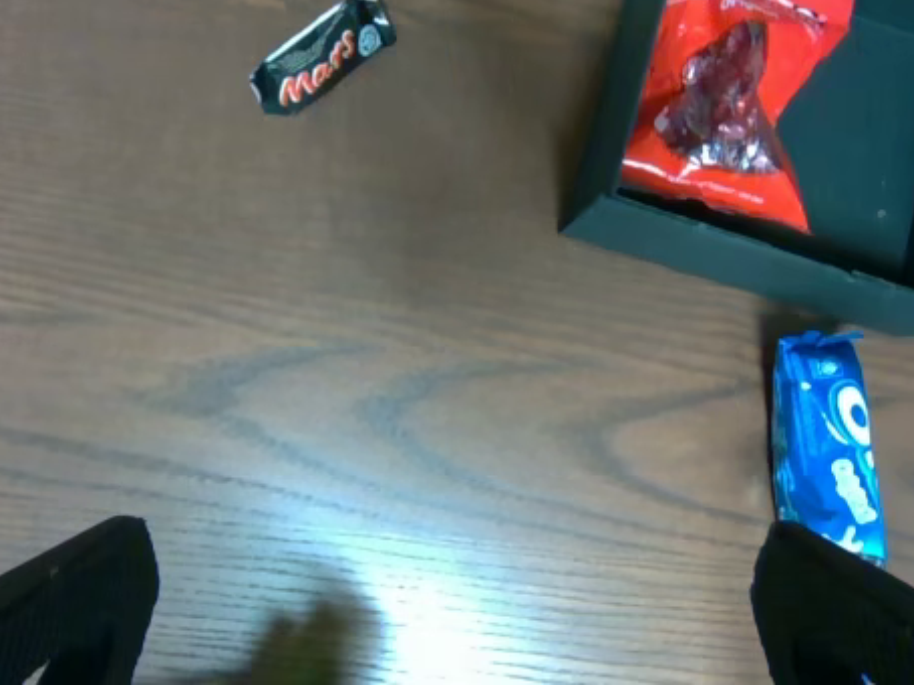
What tool-frame translation puts the tip on the small sweet seen at 327,51 (mm)? Count right and up and forward as positive.
Answer: -63, 50, 291
For a student exercise: find the displacement, in the gripper frame, from the fingertips to the red snack packet seen at 755,21. Answer in mm. Use signs: + is right and up and forward.
Answer: 156, 65, 294
In this wrist-cam shot, is the blue Oreo pack seen at 822,452 on the left or the right side of the fingers?
Answer: right
Give me the depth of the blue Oreo pack seen at 822,452. Answer in mm.
Answer: 323
